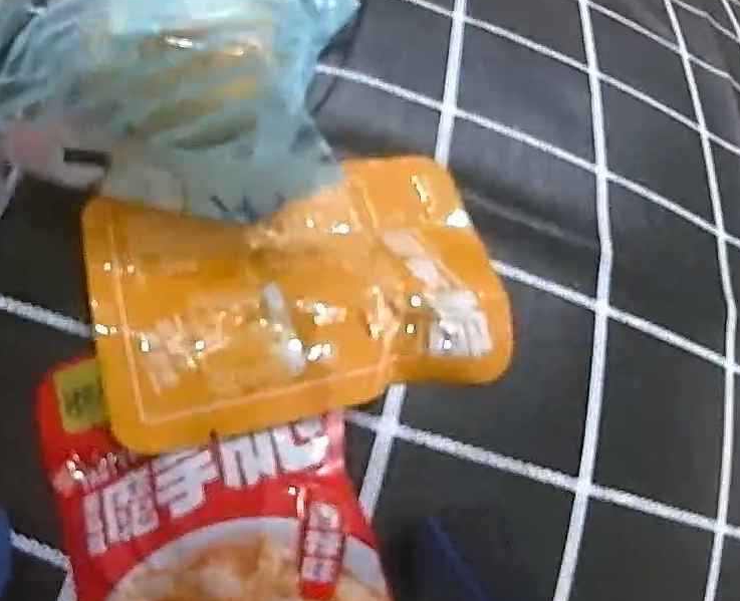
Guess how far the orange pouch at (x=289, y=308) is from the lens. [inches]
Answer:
4.9 inches
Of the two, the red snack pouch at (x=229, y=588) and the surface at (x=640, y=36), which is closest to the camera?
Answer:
the red snack pouch at (x=229, y=588)
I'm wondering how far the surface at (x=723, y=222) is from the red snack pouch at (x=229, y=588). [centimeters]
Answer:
19.3 centimeters
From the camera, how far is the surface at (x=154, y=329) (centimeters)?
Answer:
11.6 centimeters
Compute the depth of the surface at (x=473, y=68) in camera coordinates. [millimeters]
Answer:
185 millimeters
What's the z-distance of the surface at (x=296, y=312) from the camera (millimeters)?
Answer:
125 millimeters
